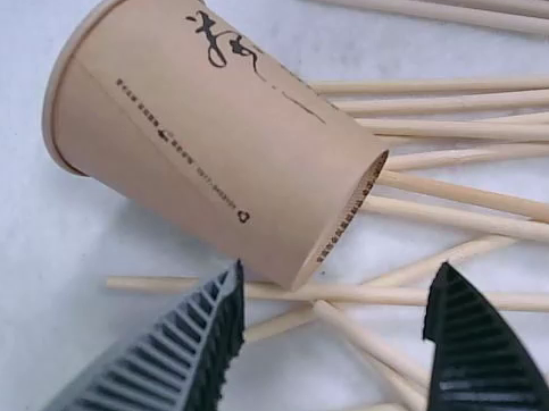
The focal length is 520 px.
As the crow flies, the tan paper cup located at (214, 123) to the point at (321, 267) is 0.069 metres.
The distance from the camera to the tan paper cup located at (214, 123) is 0.120 metres.
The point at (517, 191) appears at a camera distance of 0.164 metres.
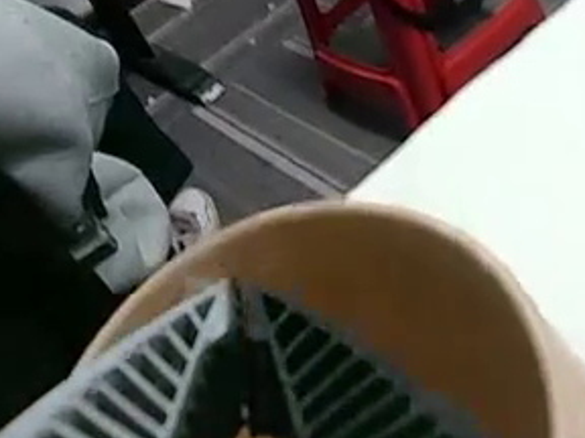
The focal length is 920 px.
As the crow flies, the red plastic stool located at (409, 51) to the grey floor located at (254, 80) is 0.445 metres.
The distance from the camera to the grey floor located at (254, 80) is 1.710 metres.
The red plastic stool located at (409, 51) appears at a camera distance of 1.335 metres.
